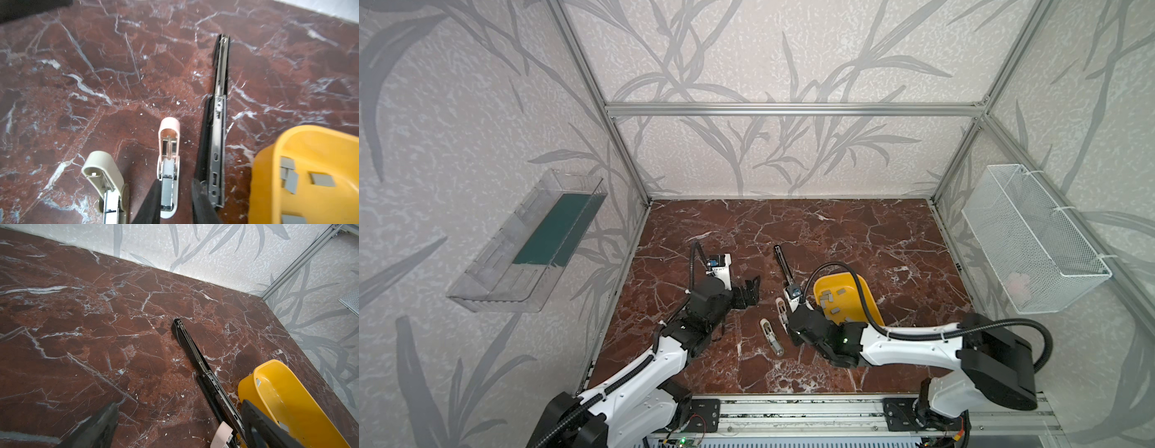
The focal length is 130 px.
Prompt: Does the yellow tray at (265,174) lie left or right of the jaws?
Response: Right.

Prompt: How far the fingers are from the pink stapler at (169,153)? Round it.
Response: 2in.

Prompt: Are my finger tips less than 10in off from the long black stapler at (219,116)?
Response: Yes.

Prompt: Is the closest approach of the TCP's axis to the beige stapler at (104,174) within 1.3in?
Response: No.

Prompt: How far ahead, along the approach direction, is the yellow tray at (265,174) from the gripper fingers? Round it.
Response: 1in.

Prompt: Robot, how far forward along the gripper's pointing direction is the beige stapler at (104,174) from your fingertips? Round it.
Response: 1in.

